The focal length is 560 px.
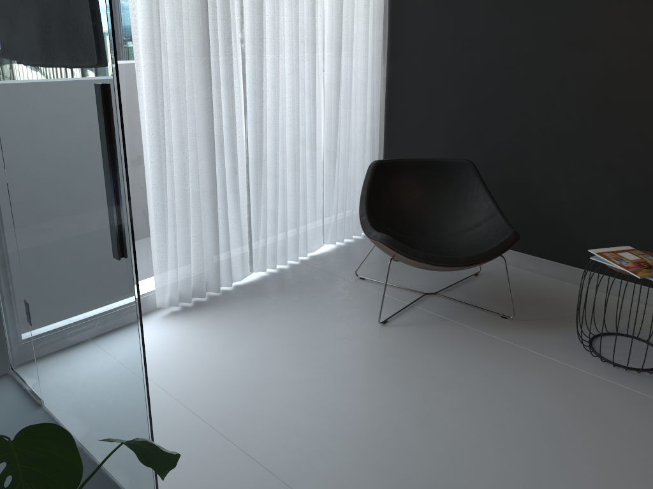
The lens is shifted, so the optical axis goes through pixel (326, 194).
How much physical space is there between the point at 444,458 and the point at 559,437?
1.45ft

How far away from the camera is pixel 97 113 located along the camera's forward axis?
1.26m

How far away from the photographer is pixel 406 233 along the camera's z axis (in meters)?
3.08

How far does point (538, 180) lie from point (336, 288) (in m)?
1.32

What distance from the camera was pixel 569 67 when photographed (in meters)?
3.01

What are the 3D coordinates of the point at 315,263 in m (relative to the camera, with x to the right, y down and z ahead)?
(-0.07, 0.43, 3.51)

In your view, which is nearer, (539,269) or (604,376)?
(604,376)

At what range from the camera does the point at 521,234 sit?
3.40m

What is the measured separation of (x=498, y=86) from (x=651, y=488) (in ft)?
7.17

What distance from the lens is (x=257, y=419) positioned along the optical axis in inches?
82.4

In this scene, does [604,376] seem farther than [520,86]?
No

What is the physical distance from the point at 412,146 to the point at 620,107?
1314mm

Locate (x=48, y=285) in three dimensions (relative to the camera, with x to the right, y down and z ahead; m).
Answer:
(-0.62, 0.20, 1.26)

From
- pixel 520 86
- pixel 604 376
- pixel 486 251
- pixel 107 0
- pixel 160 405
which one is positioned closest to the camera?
pixel 107 0

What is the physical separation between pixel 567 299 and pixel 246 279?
1.78 metres

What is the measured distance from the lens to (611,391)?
2.26m

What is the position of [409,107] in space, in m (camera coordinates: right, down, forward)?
(0.55, -0.58, 3.77)

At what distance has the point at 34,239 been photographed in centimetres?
122

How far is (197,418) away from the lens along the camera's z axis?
210 centimetres

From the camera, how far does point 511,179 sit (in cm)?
337

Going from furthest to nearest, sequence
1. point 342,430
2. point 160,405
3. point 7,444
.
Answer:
1. point 160,405
2. point 342,430
3. point 7,444

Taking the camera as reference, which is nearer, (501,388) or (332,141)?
(501,388)

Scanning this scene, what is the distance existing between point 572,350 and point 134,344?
77.9 inches
